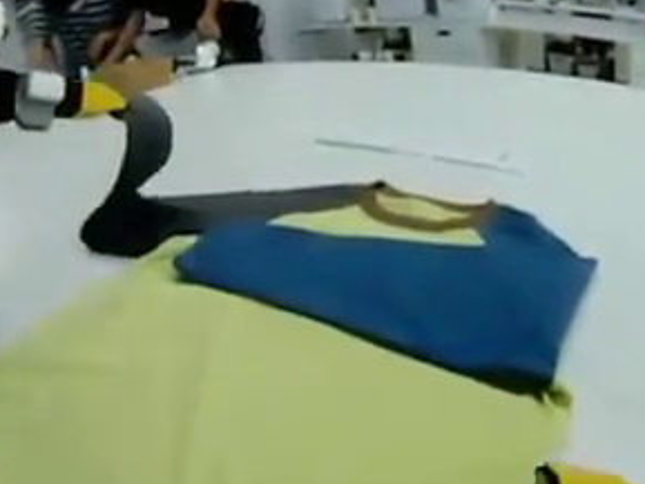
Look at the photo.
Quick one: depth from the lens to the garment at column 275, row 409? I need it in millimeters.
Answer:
That's 246 millimeters.
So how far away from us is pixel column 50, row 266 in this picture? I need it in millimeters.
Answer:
Maybe 421 millimeters.
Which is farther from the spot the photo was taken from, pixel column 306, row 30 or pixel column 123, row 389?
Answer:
pixel column 306, row 30
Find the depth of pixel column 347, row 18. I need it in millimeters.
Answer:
2676 millimeters or so.
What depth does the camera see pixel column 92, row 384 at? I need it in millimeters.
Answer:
That's 272 millimeters.
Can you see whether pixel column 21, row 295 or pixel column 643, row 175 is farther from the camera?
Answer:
That would be pixel column 643, row 175.
